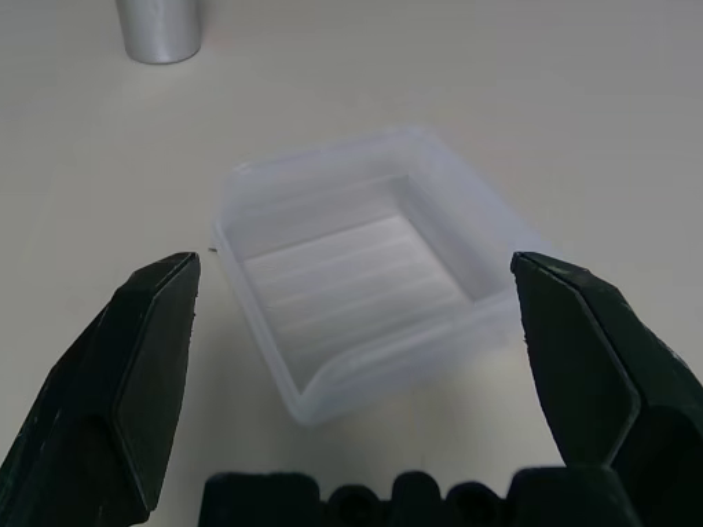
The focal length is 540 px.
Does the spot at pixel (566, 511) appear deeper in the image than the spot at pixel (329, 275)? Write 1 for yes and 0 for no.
0
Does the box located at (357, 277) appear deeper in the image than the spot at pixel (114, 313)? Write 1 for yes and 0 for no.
1
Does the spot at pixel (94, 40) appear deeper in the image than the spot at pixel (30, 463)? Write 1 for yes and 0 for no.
1
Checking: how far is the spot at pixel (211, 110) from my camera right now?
316 mm
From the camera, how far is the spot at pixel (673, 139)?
326 mm
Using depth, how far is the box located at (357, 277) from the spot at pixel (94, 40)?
287 mm
